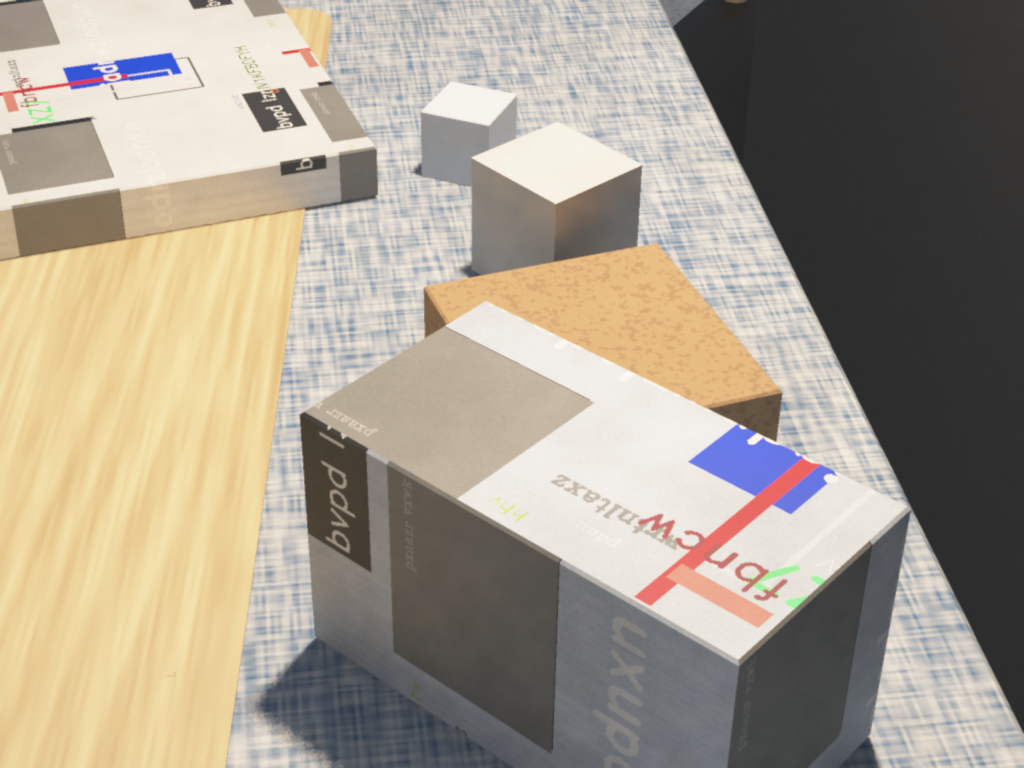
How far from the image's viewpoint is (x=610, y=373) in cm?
44.6

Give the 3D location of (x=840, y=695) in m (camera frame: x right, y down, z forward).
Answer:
(0.076, 0.072, 0.419)

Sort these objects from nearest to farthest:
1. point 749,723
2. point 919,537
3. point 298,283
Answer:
point 749,723, point 919,537, point 298,283

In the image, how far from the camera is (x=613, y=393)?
440mm

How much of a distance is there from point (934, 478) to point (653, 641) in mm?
573

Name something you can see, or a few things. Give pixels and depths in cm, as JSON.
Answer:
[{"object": "block", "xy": [551, 201], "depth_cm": 57.6}, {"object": "cube", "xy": [464, 129], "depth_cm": 65.9}]

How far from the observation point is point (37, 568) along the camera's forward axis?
49.4 centimetres

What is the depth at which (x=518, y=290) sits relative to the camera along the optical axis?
1.842ft

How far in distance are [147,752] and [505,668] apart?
3.63 inches

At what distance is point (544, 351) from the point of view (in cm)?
45.4

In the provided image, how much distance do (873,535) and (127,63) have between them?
0.415 m

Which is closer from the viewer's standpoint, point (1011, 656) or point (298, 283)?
point (298, 283)

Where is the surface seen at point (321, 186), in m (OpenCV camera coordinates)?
(-0.069, -0.071, 0.652)

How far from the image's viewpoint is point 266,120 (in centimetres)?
66.7

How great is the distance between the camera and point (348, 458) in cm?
42.7

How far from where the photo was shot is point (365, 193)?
0.660m

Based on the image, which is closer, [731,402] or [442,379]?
[442,379]

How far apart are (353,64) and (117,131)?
13.1 cm
